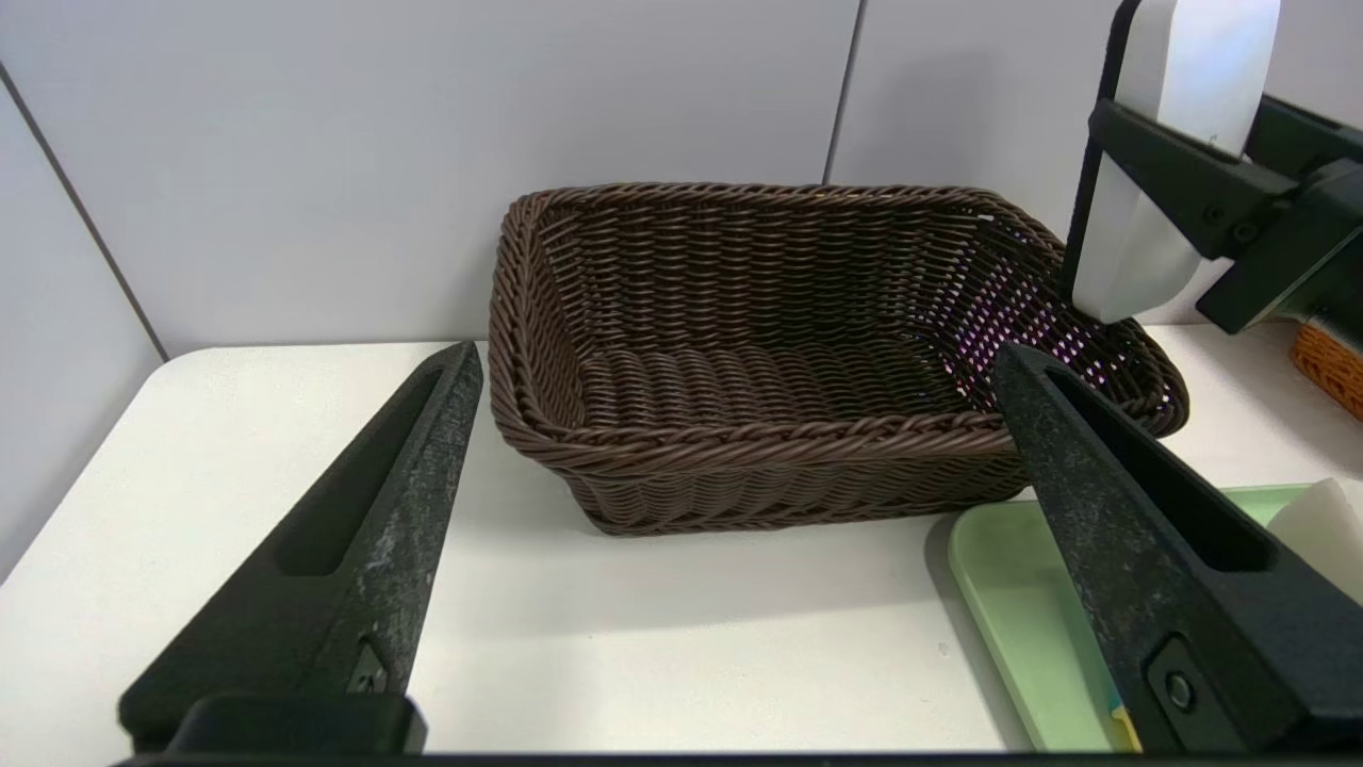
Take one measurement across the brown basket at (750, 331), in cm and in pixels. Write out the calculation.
True size ≈ 19.1 cm
Opposite edges: (829, 186), (844, 520)
Size in the image = √((844 - 829)² + (520 - 186)²) = 334 px
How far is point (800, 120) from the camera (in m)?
0.382
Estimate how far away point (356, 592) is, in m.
0.071
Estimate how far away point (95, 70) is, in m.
0.328
